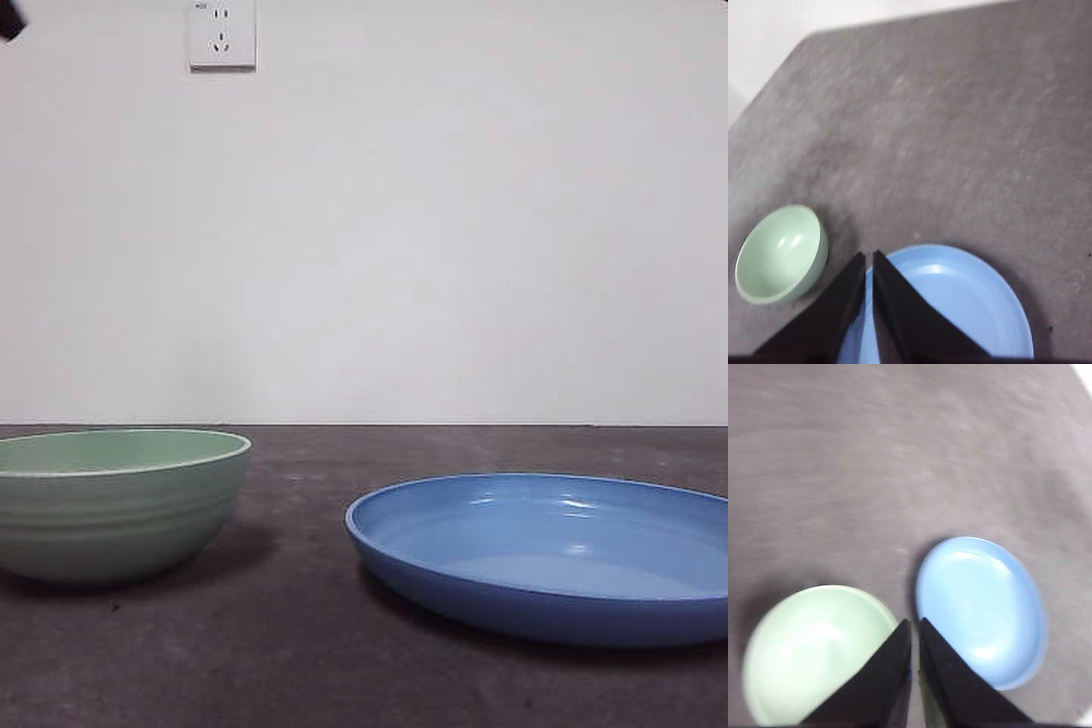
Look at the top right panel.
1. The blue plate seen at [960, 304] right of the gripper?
yes
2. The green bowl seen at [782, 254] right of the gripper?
no
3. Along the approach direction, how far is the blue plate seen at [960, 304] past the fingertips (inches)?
7 inches from the fingertips.
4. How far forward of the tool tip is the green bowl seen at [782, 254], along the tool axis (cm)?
Roughly 33 centimetres ahead of the tips.
